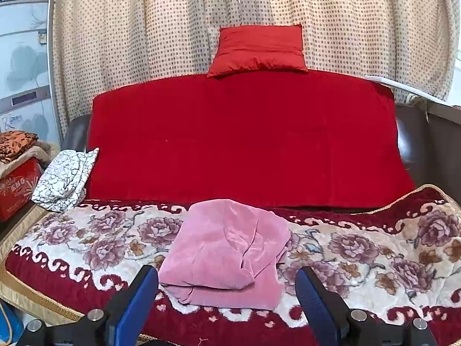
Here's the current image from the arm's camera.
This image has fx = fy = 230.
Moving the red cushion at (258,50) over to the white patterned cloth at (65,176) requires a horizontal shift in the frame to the left.
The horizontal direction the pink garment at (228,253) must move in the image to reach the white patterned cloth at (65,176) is left.
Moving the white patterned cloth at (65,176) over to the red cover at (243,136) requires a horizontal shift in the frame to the right.
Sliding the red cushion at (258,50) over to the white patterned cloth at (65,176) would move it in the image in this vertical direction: down.
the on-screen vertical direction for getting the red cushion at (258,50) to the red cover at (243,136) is down
